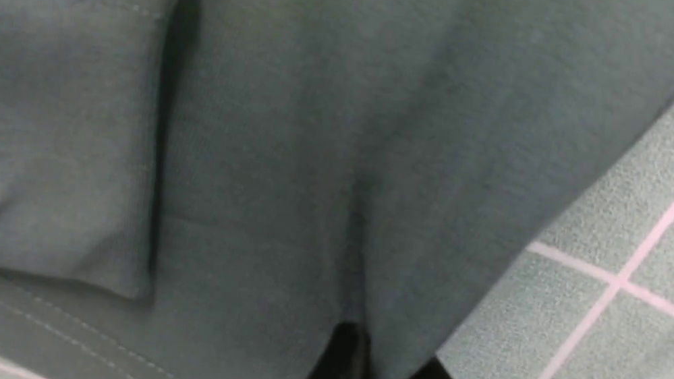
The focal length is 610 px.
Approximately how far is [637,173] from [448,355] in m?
0.067

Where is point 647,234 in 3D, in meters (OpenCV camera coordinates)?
(0.075, 0.011, 0.144)

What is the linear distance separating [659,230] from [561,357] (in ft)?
0.140

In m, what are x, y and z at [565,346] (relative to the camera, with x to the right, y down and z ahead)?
(0.061, 0.042, 0.159)

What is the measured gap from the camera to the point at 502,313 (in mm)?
156

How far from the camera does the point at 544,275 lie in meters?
0.151

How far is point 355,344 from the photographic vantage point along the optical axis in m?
0.103

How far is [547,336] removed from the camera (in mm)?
158

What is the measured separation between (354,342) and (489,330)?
0.067 meters

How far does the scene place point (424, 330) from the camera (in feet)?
0.336

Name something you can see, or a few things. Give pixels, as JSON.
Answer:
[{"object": "cuff", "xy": [44, 137]}]

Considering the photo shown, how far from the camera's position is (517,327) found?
0.517 ft

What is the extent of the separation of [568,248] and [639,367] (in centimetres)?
4.4

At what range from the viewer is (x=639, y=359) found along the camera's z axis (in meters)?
0.159

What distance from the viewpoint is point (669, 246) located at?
145mm
